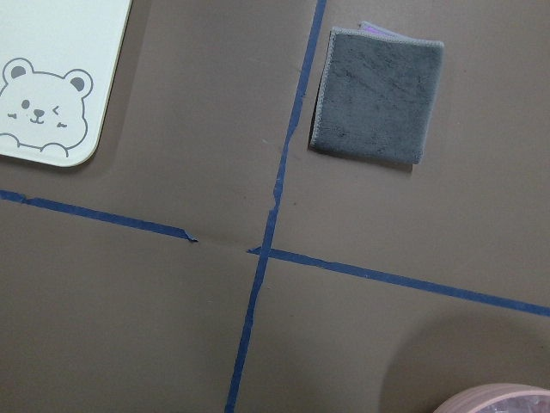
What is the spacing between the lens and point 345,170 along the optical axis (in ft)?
1.434

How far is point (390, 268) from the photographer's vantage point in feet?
1.410

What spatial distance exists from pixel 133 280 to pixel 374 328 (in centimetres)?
26.2

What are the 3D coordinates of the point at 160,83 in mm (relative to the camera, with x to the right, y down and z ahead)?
(-129, -135, 442)

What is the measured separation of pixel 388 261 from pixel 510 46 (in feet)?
0.926

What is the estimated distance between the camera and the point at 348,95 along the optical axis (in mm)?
432

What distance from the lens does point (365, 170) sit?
437 mm

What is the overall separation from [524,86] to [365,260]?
0.266 m

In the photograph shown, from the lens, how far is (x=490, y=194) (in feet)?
1.433

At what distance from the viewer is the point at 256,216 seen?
43.2 cm

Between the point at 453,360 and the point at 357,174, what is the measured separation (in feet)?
0.733

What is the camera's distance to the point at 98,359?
0.419 meters

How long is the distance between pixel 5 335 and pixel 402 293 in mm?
426

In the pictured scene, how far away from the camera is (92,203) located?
432mm

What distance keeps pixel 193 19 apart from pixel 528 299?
48.1 centimetres

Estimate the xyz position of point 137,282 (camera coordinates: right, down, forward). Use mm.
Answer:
(-149, 83, 426)

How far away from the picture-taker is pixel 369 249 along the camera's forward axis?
0.431 meters

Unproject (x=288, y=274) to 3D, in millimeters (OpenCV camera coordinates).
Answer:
(13, 75, 428)
